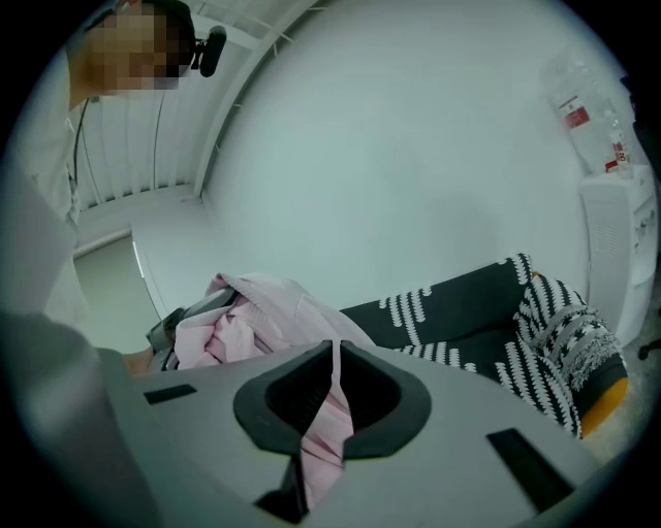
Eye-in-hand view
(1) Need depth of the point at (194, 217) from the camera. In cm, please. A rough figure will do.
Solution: ~167 cm
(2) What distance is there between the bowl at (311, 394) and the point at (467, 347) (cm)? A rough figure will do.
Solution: I can't spot any bowl.
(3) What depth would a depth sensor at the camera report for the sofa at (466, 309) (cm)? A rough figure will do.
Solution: ~60 cm
